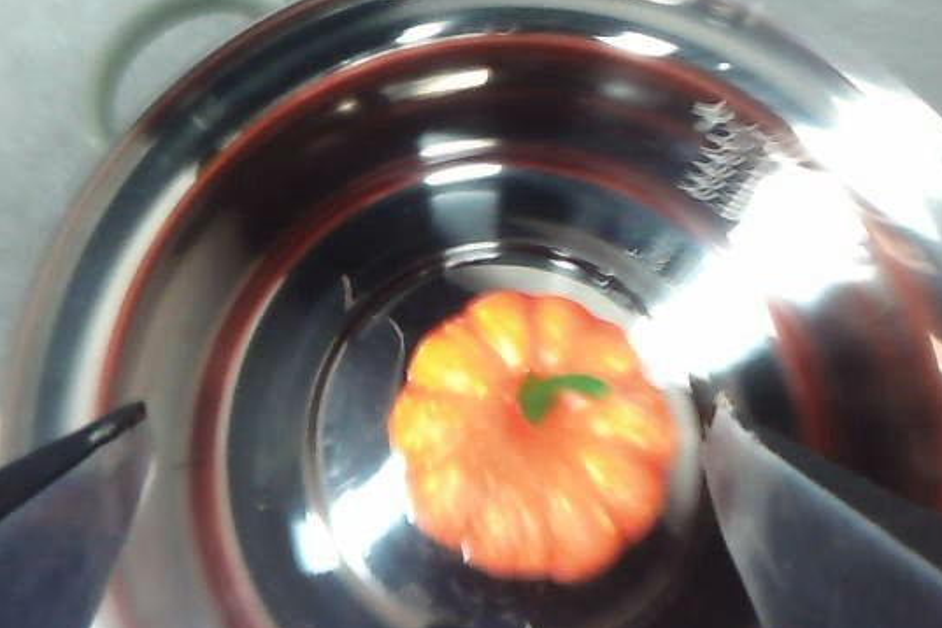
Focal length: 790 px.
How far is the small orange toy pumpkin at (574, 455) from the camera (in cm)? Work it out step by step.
Real span ≈ 7.2 cm
Endpoints: (405, 384), (667, 495)
Span in pixels = √((667 − 405)² + (495 − 384)²) = 285 px
Depth = focal length × real span / span in pixels = 790 × 7.2 / 285 = 20.0 cm
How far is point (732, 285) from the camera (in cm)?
24.7
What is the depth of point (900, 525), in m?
0.092
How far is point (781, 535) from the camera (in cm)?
10.9
